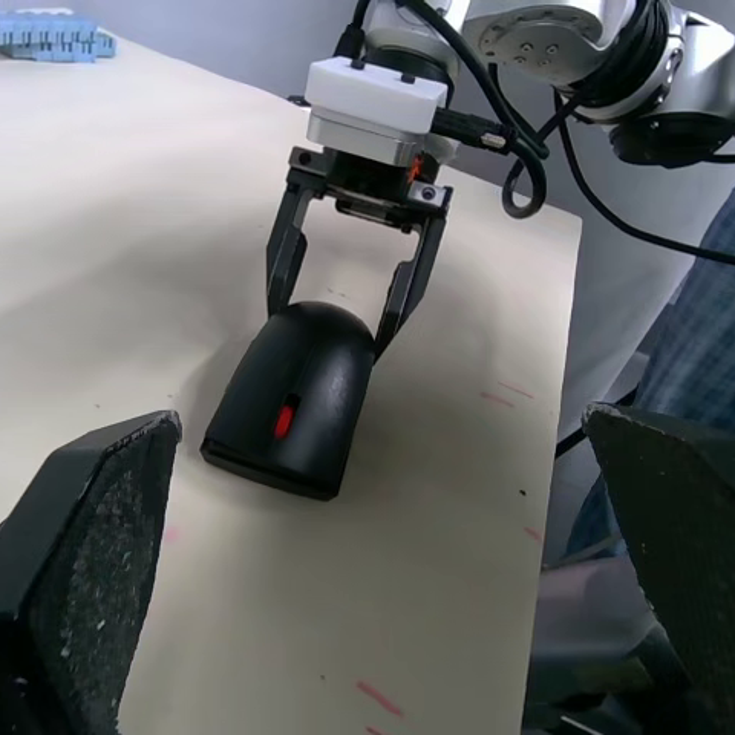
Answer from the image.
I'm about to grab the mouse at pixel <280, 432>. How wide is it? A rough figure will do.
5 cm
Give me the depth of the mouse at pixel <280, 432>. A rough figure will do.
22 cm
